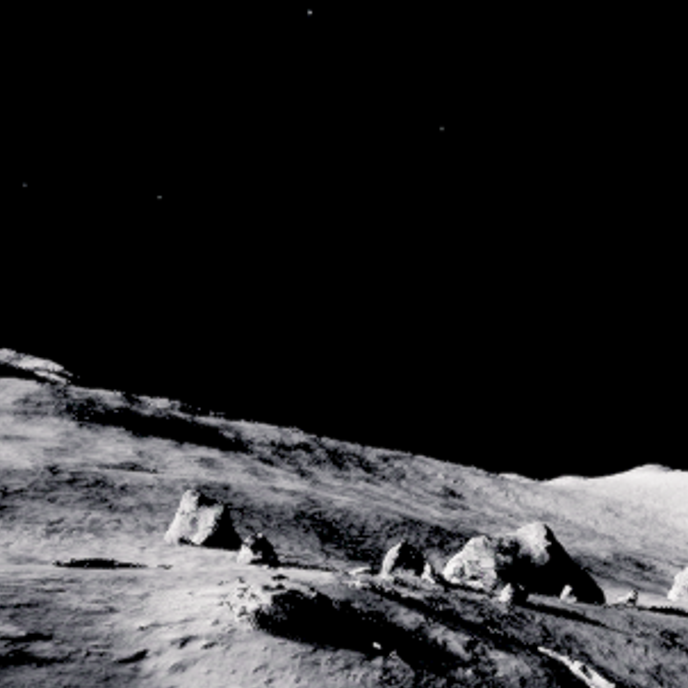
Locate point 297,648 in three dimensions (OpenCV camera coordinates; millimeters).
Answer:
(-1371, 9053, 20012)

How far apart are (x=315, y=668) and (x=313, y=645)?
1.92 metres

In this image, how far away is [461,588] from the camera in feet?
148

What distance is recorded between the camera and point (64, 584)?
2421 centimetres

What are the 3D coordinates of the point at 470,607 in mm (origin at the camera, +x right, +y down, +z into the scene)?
(6988, 14803, 38085)

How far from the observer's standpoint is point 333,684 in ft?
58.4

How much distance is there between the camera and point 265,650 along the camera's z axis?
62.8 feet

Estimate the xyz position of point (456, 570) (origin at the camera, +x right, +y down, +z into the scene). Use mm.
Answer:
(9555, 19669, 59003)

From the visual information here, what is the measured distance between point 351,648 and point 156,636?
6.11 m

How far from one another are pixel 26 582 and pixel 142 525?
47.3 metres

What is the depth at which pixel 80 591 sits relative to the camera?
76.9ft

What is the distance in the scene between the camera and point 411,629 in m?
25.2

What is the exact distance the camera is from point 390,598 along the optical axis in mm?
31521

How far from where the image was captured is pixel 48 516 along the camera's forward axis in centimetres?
6436

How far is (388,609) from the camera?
91.6 ft
